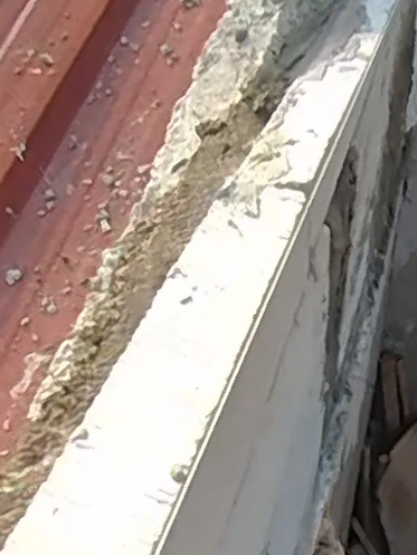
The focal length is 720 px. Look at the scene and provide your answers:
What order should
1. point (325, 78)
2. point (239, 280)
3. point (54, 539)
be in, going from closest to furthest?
1. point (54, 539)
2. point (239, 280)
3. point (325, 78)

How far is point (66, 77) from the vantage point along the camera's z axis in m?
0.940

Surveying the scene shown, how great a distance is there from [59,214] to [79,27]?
1.092 ft

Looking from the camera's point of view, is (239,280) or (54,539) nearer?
(54,539)

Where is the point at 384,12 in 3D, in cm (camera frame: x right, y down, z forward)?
(23.9, -36.1, 95.8)

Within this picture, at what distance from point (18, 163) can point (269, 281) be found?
0.432m

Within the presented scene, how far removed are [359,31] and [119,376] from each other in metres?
0.638

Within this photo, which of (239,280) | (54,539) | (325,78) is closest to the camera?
(54,539)

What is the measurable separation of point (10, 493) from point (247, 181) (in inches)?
13.06

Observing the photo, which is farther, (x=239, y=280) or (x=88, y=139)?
(x=88, y=139)

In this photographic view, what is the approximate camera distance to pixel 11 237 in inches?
32.15

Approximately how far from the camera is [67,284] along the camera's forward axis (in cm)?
78.7

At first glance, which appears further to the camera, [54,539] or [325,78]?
[325,78]

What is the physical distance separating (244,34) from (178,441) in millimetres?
584

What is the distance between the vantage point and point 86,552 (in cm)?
39.6

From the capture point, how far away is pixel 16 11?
3.584 feet

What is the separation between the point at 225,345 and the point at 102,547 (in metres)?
0.161

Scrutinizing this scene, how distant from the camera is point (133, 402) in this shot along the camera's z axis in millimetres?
468

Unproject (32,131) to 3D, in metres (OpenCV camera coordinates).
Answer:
(-0.220, -0.184, 0.884)

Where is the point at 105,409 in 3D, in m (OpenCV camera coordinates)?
(-0.066, 0.083, 0.463)

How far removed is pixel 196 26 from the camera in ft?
3.314

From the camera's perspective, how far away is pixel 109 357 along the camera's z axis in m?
0.643

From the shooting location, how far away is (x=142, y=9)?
1.045m
